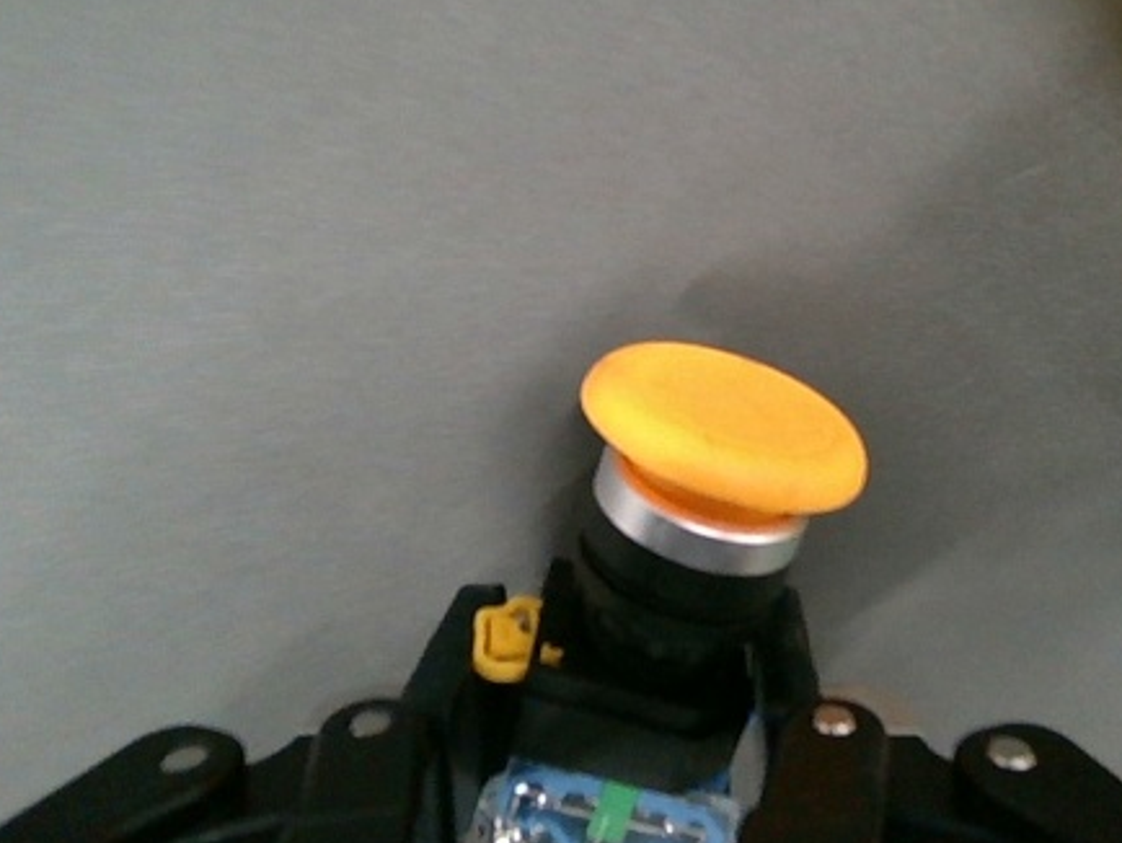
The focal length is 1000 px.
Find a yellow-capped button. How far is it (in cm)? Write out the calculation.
Pixel: (719, 427)
Edge pixels: (582, 387), (864, 481)
Span in pixels = √((864 - 582)² + (481 - 387)²) = 297 px
Actual span ≈ 3.9 cm
Depth = focal length · actual span / span in pixels = 1000 · 3.9 / 297 = 13.1 cm
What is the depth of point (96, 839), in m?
0.096
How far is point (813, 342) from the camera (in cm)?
16.6
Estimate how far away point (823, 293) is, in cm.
16.4
